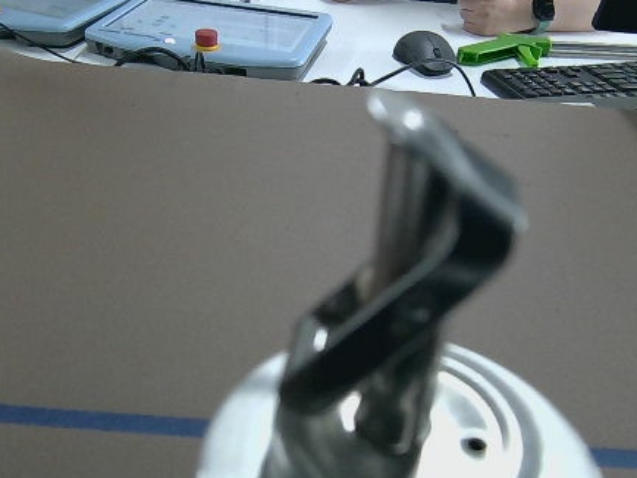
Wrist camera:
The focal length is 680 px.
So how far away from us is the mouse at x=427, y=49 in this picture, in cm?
approximately 96.2 cm
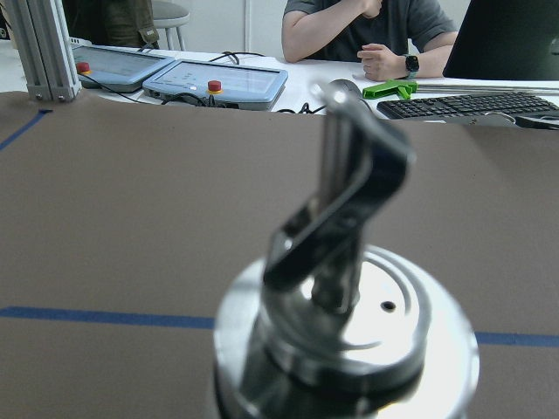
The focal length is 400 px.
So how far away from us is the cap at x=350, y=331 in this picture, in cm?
approximately 14.2 cm
